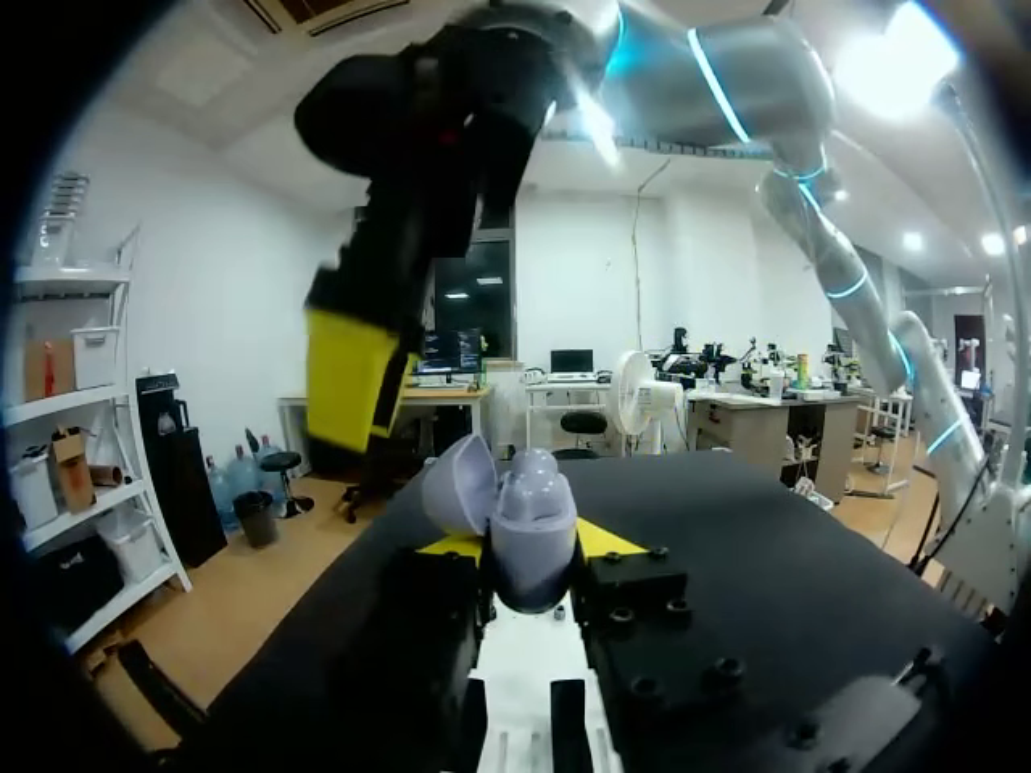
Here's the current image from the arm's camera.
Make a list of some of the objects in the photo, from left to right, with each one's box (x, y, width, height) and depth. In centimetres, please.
- black trash bin: [234, 491, 45, 57], 130.2 cm
- black stool: [259, 451, 55, 68], 167.4 cm
- black office chair: [335, 433, 87, 90], 182.0 cm
- laptop: [548, 349, 48, 34], 256.9 cm
- black office chair: [554, 411, 53, 50], 204.1 cm
- white electric fan: [607, 351, 76, 85], 122.6 cm

